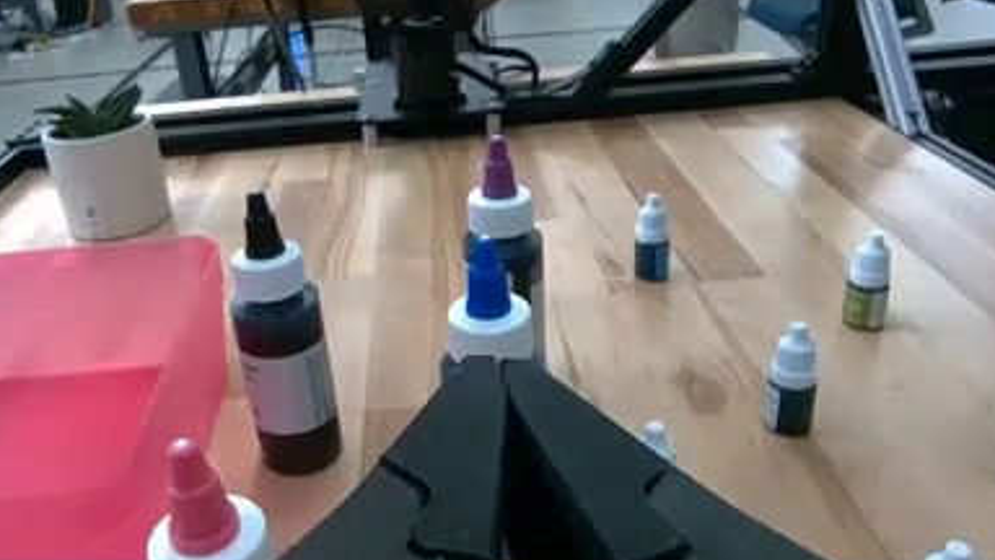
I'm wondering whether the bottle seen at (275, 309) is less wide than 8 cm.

yes

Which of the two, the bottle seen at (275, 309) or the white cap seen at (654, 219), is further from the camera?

The white cap, I'd say.

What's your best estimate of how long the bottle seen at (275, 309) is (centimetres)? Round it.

Around 12 cm, longest side.

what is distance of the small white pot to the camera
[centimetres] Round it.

It's 57 cm away.

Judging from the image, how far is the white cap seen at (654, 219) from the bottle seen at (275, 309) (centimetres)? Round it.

23 cm

